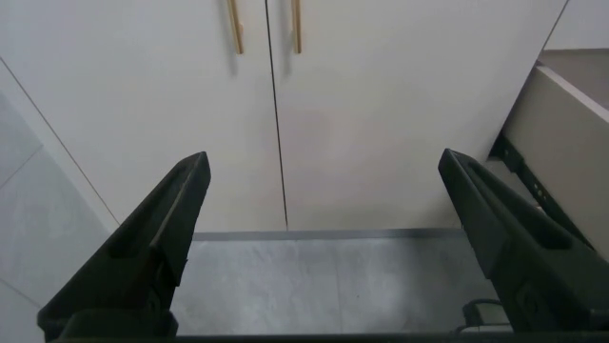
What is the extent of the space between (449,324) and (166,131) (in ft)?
2.308

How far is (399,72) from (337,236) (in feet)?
1.597

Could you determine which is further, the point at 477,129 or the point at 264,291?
the point at 264,291

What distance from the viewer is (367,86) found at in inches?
19.47

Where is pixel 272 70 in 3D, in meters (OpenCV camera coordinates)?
(-0.045, -0.159, 0.476)

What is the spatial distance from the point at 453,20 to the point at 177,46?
15.31 inches

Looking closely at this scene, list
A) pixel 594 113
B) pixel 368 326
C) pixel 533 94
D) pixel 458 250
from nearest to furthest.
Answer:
pixel 594 113
pixel 533 94
pixel 368 326
pixel 458 250

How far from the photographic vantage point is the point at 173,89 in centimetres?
49.0

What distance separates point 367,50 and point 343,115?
0.114 m

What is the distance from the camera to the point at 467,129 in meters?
0.557

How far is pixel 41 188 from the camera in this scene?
55.9cm

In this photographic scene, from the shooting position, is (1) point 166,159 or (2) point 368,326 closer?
(1) point 166,159

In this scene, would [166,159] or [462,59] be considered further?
[166,159]

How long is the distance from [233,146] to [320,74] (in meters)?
0.204

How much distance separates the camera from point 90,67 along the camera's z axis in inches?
18.24

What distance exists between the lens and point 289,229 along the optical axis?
0.741m

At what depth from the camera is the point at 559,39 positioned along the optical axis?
45.2cm

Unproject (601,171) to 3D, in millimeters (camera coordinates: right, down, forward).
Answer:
(388, -3, 400)

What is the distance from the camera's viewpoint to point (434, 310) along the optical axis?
27.66 inches

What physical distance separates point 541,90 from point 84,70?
70.3 centimetres

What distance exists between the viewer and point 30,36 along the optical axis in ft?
1.422

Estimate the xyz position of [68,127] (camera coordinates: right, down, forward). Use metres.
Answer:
(-0.400, -0.081, 0.532)

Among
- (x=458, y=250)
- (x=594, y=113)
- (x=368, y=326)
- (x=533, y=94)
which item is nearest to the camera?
(x=594, y=113)
